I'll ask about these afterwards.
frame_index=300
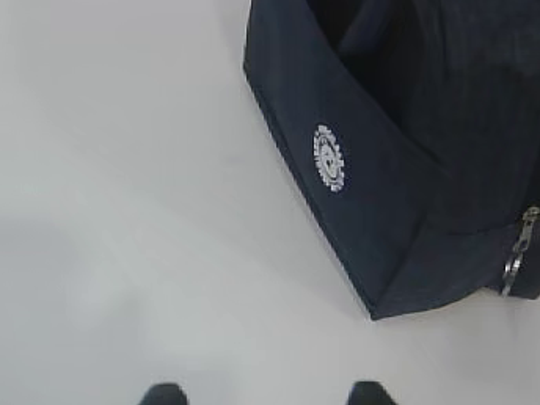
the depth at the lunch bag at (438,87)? 269 mm.
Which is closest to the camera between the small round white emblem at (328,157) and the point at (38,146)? The small round white emblem at (328,157).
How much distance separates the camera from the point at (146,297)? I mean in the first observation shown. 370 mm.
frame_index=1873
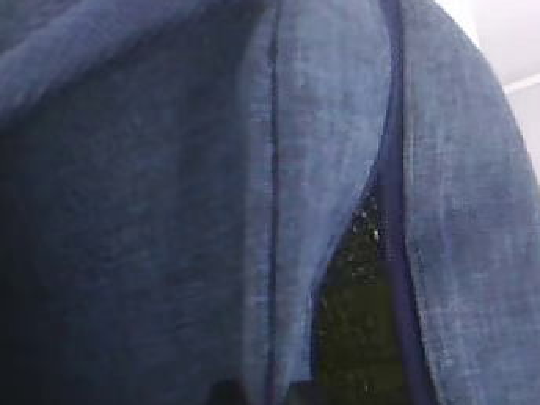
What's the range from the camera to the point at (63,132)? 115 mm.
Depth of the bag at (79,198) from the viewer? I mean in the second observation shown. 115 mm.
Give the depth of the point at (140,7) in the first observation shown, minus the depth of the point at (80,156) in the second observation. 401 mm.
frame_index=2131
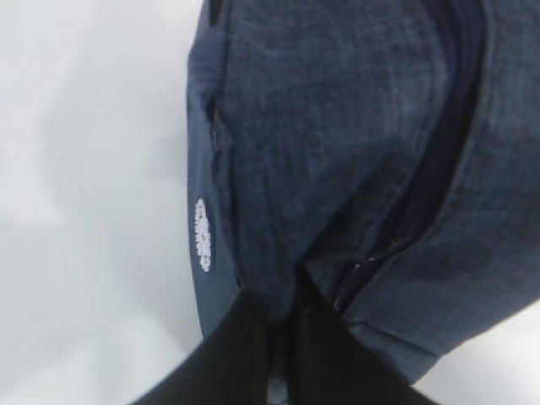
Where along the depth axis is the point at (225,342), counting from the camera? 78 mm.
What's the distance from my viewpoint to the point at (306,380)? 69 mm.
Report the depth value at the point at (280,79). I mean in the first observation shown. 406 mm.
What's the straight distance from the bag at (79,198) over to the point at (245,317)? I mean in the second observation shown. 31 mm.
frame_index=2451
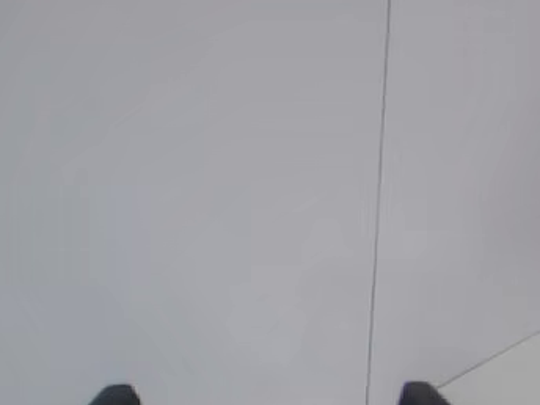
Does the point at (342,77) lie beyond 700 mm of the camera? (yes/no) No.
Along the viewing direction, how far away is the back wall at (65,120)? 344 mm.
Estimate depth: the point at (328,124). 442 mm.
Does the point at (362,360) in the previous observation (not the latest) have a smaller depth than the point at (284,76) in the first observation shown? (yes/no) Yes.
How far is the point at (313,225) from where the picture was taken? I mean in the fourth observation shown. 465 mm.
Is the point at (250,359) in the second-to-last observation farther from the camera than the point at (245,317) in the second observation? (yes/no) No.
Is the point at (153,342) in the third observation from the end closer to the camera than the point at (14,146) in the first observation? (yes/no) Yes.
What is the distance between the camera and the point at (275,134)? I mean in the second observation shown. 106 mm.
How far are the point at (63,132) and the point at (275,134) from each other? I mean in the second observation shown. 33 mm.
